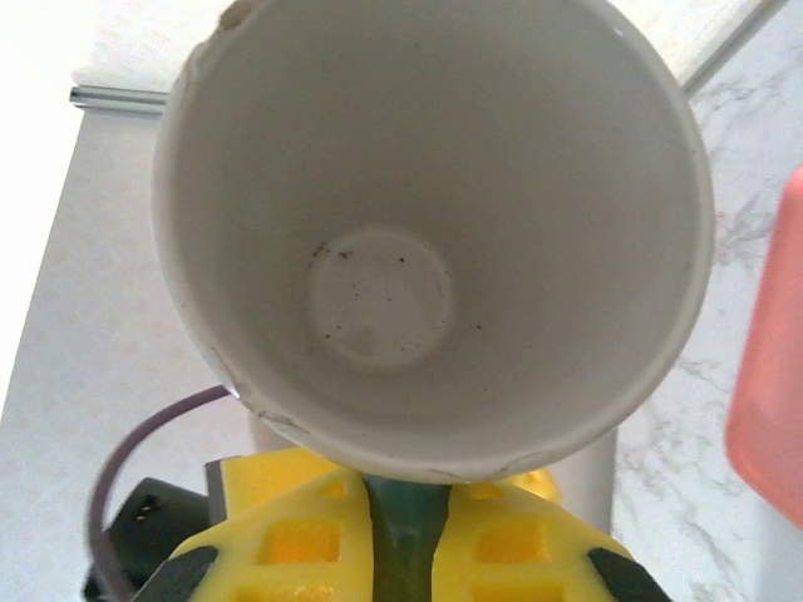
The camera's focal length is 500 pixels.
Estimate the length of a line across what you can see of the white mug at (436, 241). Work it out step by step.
Real size ≈ 7.5 cm
Opposite edges: (157, 241), (712, 241)
Apparent size = 712 - 157 = 555 px
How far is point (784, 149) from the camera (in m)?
0.431
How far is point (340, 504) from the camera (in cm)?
7.5
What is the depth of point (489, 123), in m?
0.096
